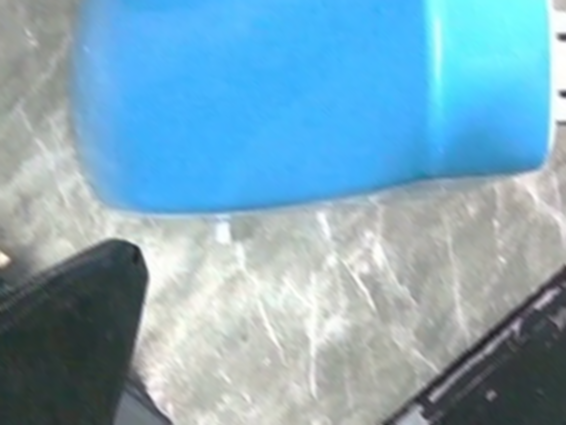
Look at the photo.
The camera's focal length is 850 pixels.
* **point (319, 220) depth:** 347 millimeters
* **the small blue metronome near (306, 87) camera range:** 164 millimeters
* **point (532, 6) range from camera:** 143 millimeters
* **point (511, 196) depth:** 373 millimeters
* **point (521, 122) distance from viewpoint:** 145 millimeters
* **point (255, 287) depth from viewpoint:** 342 millimeters
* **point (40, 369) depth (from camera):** 115 millimeters
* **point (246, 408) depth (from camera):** 346 millimeters
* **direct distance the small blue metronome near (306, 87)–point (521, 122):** 43 millimeters
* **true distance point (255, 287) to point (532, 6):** 216 millimeters
